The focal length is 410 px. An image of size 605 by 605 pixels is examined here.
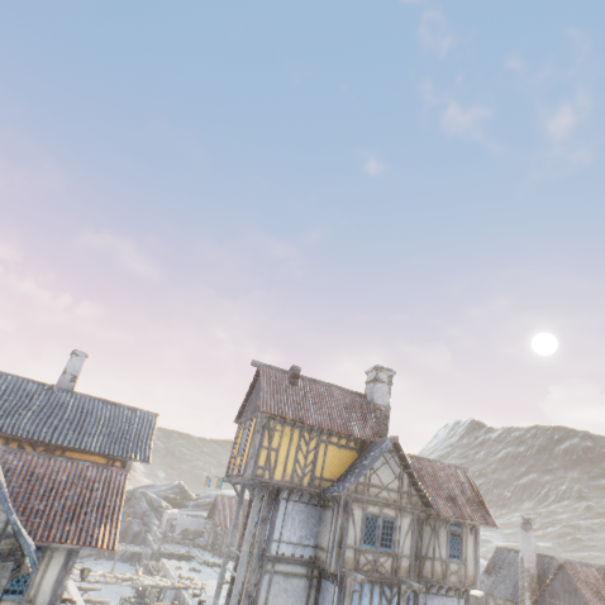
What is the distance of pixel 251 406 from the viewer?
21789 mm

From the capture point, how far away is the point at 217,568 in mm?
35544

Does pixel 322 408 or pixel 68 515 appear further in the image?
pixel 322 408

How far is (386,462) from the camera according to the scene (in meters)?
18.9

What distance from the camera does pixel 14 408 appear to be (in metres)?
21.6

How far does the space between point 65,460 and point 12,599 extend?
5266 mm

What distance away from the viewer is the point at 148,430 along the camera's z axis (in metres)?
25.0

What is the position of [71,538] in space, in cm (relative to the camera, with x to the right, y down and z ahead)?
(-900, 944, 1599)

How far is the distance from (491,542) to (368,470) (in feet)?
247

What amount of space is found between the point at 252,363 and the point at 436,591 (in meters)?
14.8

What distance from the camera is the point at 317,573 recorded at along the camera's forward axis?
1819 cm

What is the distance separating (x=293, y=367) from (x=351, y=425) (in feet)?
14.8

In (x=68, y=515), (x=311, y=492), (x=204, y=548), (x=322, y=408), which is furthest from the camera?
(x=204, y=548)

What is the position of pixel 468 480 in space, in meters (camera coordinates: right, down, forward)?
(9.95, 10.77, 22.76)

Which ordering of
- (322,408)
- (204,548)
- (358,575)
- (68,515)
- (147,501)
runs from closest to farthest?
1. (358,575)
2. (68,515)
3. (322,408)
4. (204,548)
5. (147,501)

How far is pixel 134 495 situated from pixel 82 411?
4077 centimetres

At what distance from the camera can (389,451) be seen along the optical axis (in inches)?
755

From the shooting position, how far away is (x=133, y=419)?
2504 cm

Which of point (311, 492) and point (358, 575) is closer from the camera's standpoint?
point (358, 575)

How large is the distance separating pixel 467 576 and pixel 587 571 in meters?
9.80

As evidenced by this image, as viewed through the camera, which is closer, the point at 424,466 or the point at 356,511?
the point at 356,511

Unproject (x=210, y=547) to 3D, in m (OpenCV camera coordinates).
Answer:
(-10.00, 27.57, 43.95)

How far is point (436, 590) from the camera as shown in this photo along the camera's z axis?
18901 mm
